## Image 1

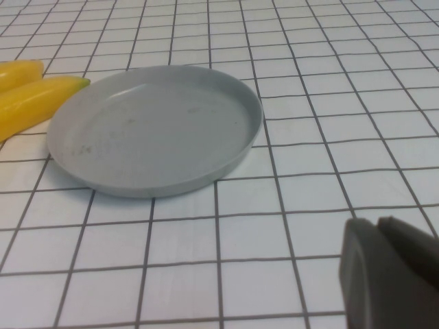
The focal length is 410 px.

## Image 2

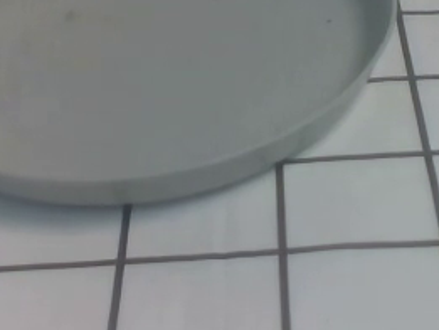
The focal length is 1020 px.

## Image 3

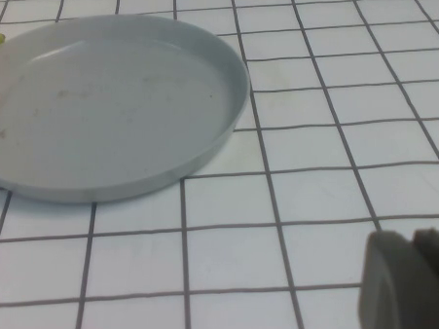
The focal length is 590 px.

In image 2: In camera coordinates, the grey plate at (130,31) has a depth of 396 mm.
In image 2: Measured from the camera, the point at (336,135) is 340 mm away.
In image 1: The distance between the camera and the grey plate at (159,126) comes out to 394 mm.
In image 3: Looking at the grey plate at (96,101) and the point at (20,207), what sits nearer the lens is the point at (20,207).
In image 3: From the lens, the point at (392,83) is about 403 mm away.
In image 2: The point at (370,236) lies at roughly 304 mm from the camera.
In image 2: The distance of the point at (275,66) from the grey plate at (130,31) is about 63 mm.
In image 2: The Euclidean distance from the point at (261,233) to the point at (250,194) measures 18 mm.
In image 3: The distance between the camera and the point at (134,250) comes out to 293 mm.
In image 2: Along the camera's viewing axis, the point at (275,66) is 369 mm out.
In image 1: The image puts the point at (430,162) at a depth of 337 mm.
